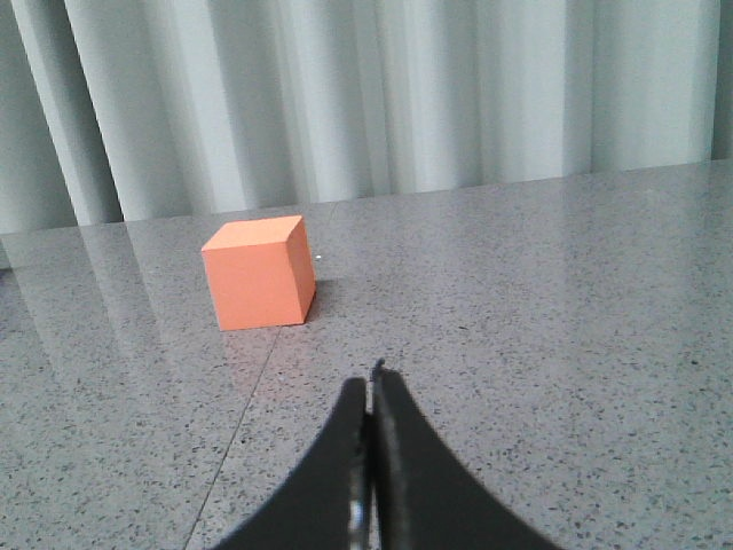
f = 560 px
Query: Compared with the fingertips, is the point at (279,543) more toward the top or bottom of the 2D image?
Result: The point at (279,543) is nearer the bottom of the 2D image than the fingertips.
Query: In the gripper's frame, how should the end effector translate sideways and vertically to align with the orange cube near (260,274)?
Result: Shift 2.9 inches left and 2.8 inches down.
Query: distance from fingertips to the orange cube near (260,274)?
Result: It's 10.9 inches.
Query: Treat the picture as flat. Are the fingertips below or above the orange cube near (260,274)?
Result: In the picture, the fingertips are below the orange cube near (260,274).
